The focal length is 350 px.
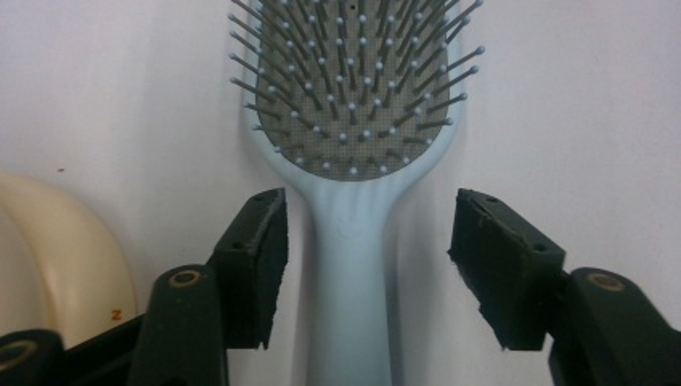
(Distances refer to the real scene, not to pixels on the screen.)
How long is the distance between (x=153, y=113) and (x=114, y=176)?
0.092ft

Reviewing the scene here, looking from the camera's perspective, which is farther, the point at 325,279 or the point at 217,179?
the point at 217,179

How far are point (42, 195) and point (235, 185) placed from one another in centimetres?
5.8

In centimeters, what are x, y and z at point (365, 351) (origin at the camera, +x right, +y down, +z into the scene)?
(0.7, 4.4, 9.7)

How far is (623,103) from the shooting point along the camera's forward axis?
12.5cm

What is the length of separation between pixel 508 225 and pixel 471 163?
0.054 meters

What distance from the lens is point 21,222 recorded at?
9.2 centimetres

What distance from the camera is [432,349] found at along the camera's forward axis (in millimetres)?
116

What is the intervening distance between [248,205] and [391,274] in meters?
0.058

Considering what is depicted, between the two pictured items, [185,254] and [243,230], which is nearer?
[243,230]

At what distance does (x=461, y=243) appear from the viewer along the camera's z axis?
91mm

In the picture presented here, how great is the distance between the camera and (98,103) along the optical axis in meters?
0.137

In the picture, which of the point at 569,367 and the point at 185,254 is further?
the point at 185,254

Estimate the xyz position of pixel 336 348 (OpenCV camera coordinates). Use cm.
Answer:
(-0.1, 4.3, 9.5)

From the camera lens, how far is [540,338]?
0.231 feet

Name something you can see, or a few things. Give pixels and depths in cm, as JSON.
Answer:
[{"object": "brush handle", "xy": [350, 282], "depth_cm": 10.0}]

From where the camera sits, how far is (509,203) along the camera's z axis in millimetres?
122

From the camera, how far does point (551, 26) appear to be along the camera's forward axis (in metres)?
0.131
